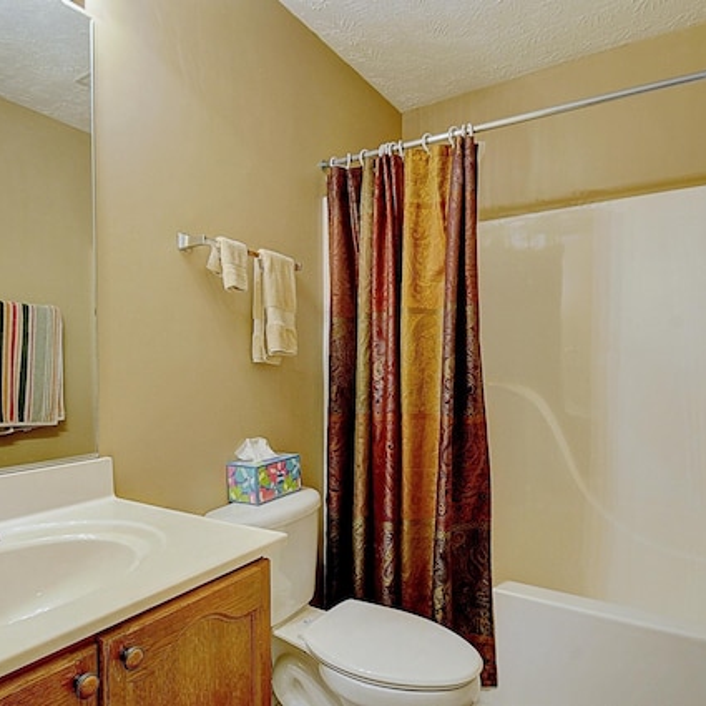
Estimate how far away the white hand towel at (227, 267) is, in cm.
156.3
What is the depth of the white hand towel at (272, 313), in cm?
175.5
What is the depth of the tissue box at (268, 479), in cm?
165.1
